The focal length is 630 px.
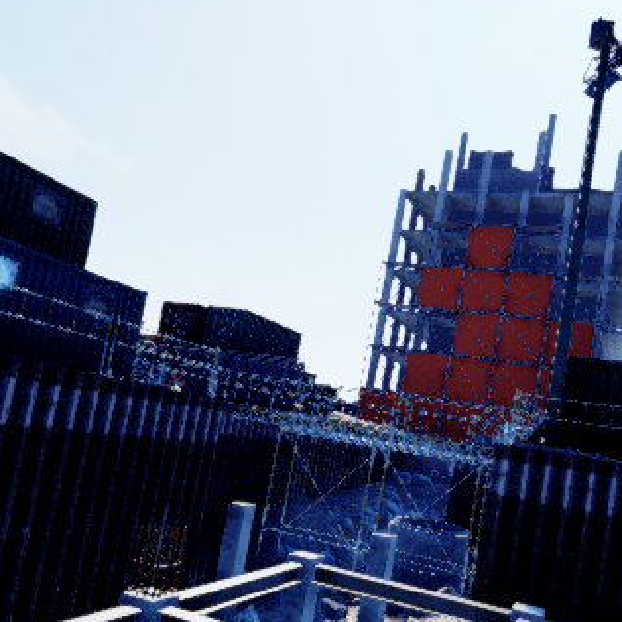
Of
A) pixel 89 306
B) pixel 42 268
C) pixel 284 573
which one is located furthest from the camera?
pixel 89 306

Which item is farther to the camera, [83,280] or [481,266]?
[481,266]

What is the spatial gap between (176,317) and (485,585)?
87.2 ft

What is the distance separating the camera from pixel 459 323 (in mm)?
54624

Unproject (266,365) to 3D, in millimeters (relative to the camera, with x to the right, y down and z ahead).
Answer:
(-2008, 2857, 31862)

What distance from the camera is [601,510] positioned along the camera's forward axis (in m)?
13.1

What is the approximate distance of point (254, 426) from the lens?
89.2 ft

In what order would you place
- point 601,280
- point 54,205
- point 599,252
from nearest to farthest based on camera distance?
point 54,205 < point 601,280 < point 599,252

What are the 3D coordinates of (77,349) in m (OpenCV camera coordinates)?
(-5.74, 1.11, 17.03)

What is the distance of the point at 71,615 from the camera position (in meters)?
14.1

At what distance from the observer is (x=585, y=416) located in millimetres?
15245

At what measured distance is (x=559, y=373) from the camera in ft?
48.8

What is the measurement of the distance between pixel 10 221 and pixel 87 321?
3.45m

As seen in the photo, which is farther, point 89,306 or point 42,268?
point 89,306

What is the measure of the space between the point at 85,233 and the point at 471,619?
15435mm

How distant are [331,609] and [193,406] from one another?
34.6 ft

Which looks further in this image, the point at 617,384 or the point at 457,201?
the point at 457,201

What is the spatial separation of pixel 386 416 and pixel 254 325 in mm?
23719

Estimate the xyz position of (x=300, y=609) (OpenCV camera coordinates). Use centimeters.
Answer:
(-21, 652, 1320)

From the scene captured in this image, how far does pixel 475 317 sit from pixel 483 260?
5.19 m

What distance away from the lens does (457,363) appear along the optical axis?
176 feet

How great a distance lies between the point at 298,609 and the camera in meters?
13.2

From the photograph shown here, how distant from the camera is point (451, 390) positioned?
53436mm
